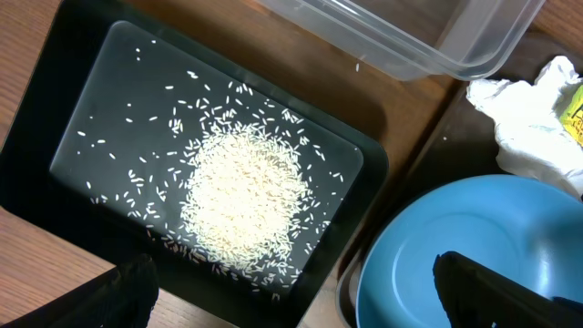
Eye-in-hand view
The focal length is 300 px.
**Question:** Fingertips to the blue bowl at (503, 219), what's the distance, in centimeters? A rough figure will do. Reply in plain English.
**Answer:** The blue bowl at (503, 219) sits 25cm from the gripper's fingertips.

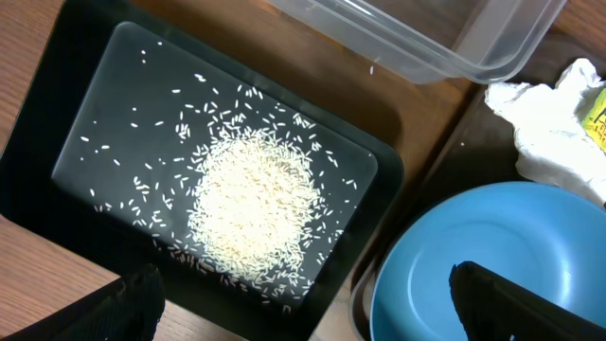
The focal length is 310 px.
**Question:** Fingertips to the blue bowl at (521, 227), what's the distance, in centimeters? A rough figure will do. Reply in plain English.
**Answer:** The blue bowl at (521, 227) sits 25cm from the gripper's fingertips.

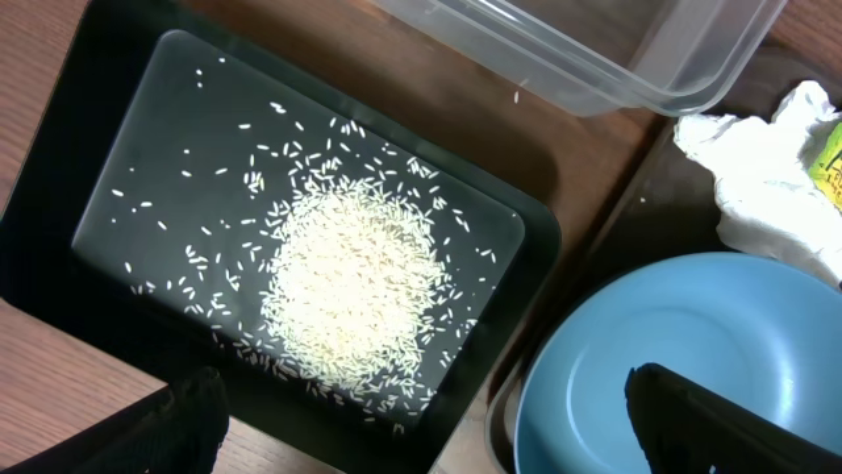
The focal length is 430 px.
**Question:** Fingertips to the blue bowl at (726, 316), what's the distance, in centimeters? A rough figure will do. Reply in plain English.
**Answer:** The blue bowl at (726, 316) sits 25cm from the gripper's fingertips.

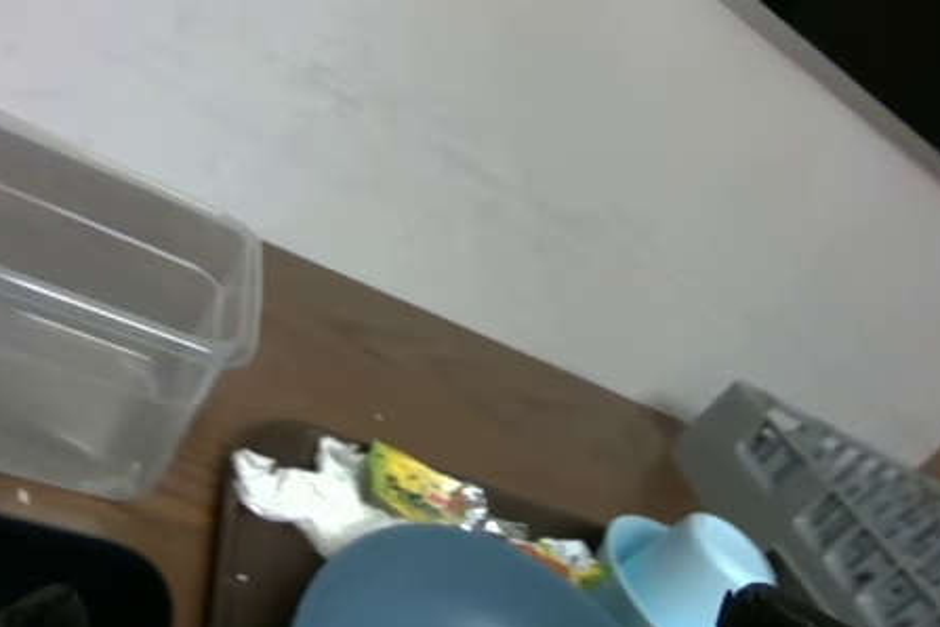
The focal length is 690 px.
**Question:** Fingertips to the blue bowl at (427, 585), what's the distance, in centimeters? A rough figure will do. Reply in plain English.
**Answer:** The blue bowl at (427, 585) sits 22cm from the gripper's fingertips.

